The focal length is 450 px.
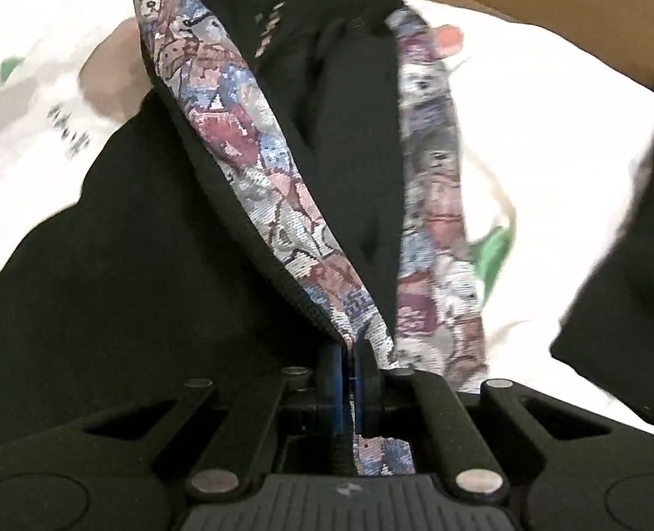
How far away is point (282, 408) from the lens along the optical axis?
90 millimetres

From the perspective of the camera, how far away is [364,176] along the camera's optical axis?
0.24 m

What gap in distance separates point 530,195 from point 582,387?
123 mm

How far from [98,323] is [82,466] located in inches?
7.62

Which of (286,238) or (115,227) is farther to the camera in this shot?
(115,227)

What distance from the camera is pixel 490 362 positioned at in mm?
209

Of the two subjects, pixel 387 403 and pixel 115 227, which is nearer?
pixel 387 403

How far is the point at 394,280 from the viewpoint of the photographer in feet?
0.72

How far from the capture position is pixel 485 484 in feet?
0.18

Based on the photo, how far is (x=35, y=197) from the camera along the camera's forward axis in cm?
30.0

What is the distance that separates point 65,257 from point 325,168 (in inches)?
6.73

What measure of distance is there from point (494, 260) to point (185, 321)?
168mm

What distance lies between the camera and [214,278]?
23.8cm

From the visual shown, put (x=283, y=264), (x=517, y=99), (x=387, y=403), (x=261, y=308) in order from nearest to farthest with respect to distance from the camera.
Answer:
(x=387, y=403)
(x=283, y=264)
(x=261, y=308)
(x=517, y=99)

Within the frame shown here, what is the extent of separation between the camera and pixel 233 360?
0.21 meters

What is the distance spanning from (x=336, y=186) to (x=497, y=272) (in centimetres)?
9.9

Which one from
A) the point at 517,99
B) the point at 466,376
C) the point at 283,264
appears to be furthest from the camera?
the point at 517,99

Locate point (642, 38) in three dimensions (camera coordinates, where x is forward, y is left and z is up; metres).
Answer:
(0.291, -0.281, 0.202)

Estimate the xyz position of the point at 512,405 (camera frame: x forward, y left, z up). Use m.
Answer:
(0.079, -0.036, -0.028)

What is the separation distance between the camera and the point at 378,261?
22.4 centimetres

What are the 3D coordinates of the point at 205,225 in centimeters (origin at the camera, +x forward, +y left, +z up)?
(25.2, 7.0, 2.3)

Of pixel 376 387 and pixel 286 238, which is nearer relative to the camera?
pixel 376 387

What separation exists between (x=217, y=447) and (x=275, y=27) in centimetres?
35.0
